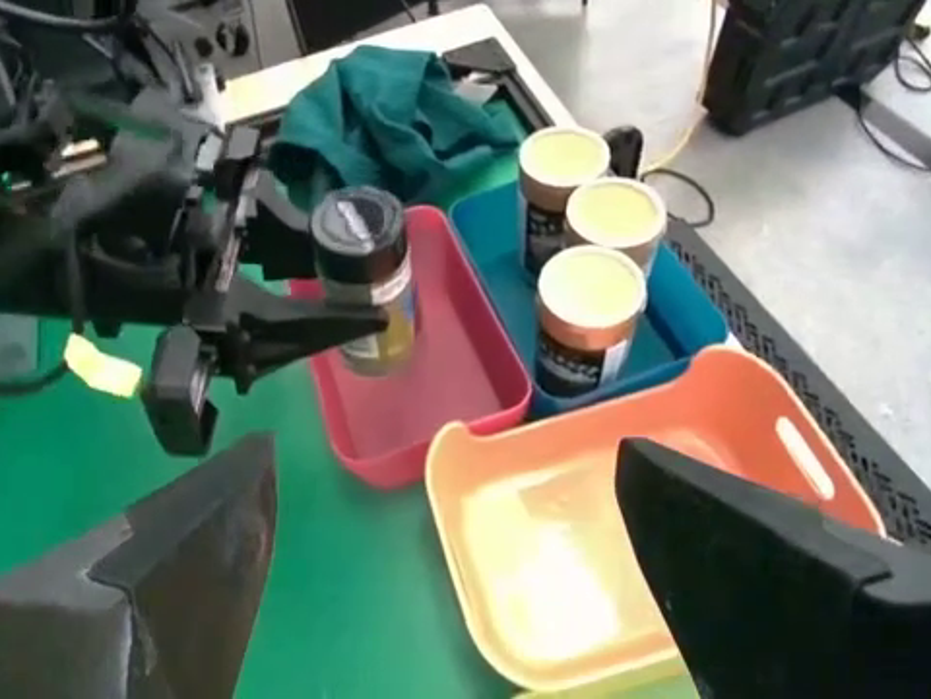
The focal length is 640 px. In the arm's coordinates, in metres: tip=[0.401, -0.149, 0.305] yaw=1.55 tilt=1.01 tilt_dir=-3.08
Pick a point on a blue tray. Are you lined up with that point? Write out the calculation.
Blue tray: at (695, 309)
Where the gripper would land if lowered straight down: below the picture
Gap right in the picture ≈ 0.155 m
Gap up in the picture ≈ 0.220 m
Picture right, in the arm's axes = (cos(yaw), sin(yaw)) = (cos(1.55), sin(1.55)) = (0.021, 1.000)
Picture up, in the arm's axes = (-sin(yaw), cos(yaw)) = (-1.000, 0.021)
Move = gap right · picture right + gap up · picture up = 0.155 · (0.021, 1.000) + 0.220 · (-1.000, 0.021) = (-0.217, 0.160) m
New position = tip + move = (0.401, -0.149) + (-0.217, 0.160) = (0.184, 0.011) m
Length of the move = √((-0.217)² + 0.160²) = 0.270 m
Lined up (within 0.02 m)? 0.270 ≥ 0.02, so no
